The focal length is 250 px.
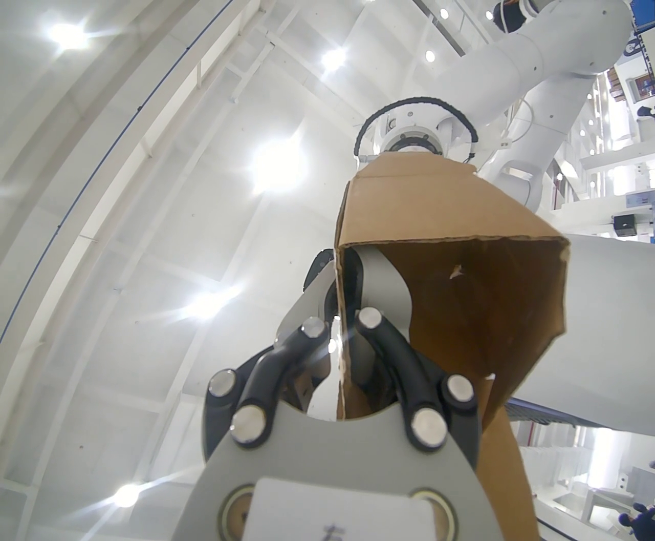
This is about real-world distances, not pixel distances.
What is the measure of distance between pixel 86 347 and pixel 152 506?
2.806m

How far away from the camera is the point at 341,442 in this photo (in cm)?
5.8

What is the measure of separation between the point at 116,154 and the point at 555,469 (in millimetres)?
9530

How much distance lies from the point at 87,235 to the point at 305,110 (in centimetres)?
398.4

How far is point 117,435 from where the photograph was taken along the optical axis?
3566mm

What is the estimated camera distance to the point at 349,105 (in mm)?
4484

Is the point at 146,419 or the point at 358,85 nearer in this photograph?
the point at 146,419

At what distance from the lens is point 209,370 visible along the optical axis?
388.3cm

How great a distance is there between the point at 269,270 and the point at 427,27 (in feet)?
18.449

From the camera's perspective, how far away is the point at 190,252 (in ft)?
12.667

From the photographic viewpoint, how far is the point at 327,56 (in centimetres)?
430.2

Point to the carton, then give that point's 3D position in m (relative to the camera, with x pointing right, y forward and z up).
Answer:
(460, 215), at (0.050, 0.095, 0.016)

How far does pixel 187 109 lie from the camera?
150.69 inches

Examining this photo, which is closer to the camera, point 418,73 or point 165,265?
point 165,265

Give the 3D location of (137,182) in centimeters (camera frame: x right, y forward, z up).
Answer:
(-310.2, 370.2, 119.6)

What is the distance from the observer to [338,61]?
4337 mm

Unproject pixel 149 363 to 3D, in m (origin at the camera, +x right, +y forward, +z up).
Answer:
(-2.952, 3.723, -1.692)

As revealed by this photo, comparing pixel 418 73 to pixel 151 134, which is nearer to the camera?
pixel 151 134
